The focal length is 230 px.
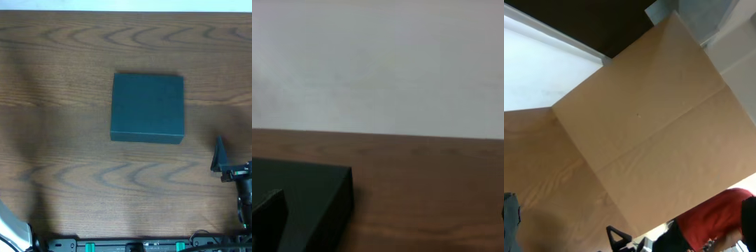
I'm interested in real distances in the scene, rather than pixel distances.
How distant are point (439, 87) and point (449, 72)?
1.83 inches

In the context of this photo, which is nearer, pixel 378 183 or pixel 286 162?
pixel 286 162

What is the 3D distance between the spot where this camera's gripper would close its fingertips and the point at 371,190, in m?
0.343

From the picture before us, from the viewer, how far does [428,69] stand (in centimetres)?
56.8

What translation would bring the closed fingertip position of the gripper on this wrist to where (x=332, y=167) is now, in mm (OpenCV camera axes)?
(-76, 29, 263)

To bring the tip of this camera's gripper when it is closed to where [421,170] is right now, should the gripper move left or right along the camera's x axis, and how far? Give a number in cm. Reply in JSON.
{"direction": "right", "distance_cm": 8.6}

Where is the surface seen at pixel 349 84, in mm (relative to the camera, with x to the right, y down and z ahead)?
(-75, -110, 618)

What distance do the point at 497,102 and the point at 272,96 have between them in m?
0.623

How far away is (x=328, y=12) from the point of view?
555mm

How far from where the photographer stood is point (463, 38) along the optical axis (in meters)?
0.527

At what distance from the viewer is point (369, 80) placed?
604 millimetres

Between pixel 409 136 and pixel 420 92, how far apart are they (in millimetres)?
128

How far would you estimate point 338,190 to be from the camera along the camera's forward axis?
30.9cm

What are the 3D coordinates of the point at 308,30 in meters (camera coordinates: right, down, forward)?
(-0.174, -0.240, 0.580)

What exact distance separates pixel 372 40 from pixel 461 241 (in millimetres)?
470

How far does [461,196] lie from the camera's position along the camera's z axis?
1.311ft

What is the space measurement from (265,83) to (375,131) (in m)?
0.336

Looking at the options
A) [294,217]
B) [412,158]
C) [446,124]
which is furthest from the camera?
[446,124]

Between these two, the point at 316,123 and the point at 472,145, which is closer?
the point at 472,145

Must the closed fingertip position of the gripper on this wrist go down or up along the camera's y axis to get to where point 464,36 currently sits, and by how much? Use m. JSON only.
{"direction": "up", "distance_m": 0.247}

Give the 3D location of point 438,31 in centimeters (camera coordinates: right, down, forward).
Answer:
(14.5, -22.6, 53.0)

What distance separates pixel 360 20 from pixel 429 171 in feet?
1.282

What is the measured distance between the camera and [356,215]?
0.371 metres

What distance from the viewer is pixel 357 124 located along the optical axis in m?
0.661

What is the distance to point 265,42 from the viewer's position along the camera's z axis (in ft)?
2.005

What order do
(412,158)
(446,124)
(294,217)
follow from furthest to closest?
1. (446,124)
2. (412,158)
3. (294,217)

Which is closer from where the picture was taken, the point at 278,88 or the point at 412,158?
the point at 412,158
